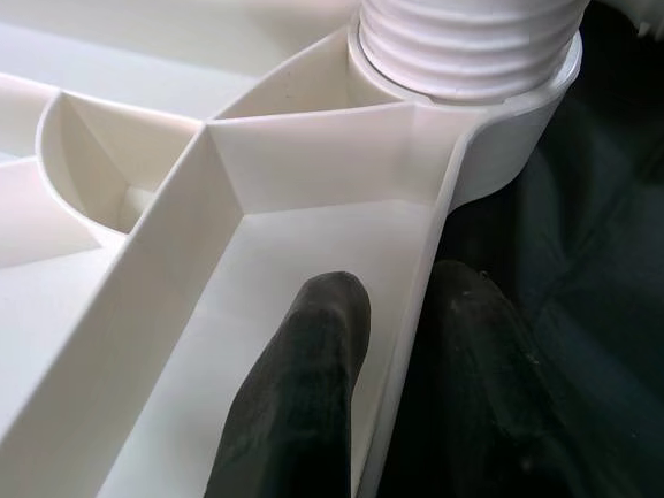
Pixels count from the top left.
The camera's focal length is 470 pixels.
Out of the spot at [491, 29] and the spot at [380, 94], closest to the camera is the spot at [491, 29].
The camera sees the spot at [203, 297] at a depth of 131 mm.
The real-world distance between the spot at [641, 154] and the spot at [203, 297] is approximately 138 mm.
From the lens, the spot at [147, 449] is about 109 mm away.
